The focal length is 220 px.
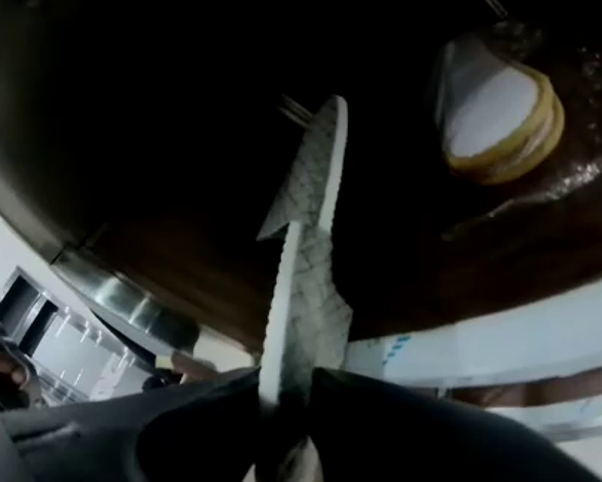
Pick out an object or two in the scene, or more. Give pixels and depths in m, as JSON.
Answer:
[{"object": "thin white slipper", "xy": [303, 272], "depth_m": 0.096}]

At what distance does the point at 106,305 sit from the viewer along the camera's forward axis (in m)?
0.151

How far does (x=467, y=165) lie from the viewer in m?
0.112

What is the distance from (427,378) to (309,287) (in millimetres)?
74

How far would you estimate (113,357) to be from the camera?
2046 mm

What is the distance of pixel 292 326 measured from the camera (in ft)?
0.289

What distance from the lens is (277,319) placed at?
0.288 ft

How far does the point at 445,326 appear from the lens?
97 millimetres

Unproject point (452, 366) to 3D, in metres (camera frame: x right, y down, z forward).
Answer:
(0.070, 0.056, 0.083)

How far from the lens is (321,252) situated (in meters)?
0.101

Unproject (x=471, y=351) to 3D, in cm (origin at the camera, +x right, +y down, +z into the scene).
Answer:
(7.6, 4.7, 7.9)

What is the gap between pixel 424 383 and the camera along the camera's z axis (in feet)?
0.305
